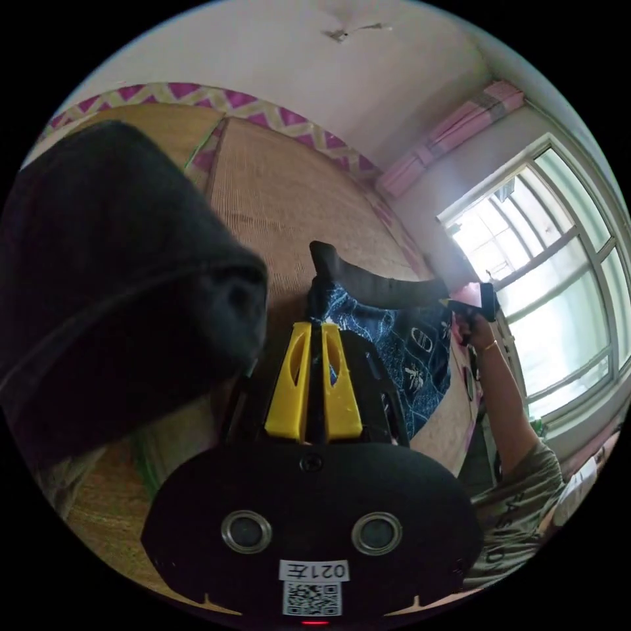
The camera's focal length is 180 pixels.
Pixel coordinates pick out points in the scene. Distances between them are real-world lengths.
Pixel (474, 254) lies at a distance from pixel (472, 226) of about 0.3 metres.
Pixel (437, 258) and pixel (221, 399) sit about 2.0 metres from each other.
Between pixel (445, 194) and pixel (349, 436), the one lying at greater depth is pixel (445, 194).
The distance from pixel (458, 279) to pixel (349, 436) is 1.9 metres.
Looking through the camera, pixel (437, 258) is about 1.5 metres away.
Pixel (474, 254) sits 1.4 metres from the camera.
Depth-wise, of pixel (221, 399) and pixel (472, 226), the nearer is pixel (221, 399).
